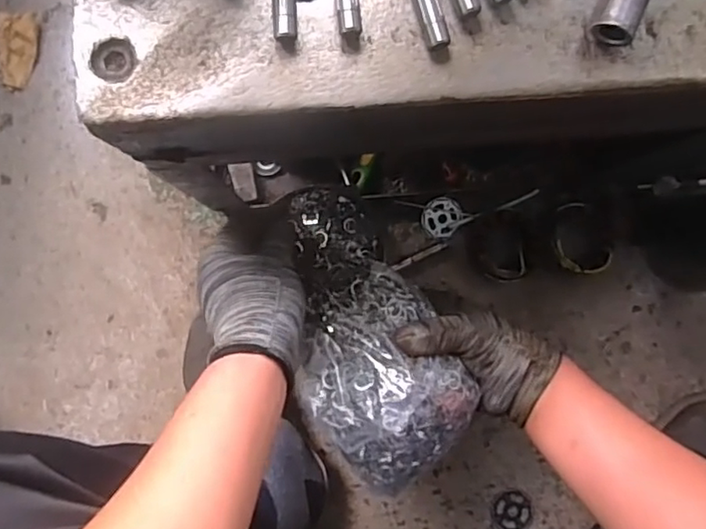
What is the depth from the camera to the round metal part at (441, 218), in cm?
73.7
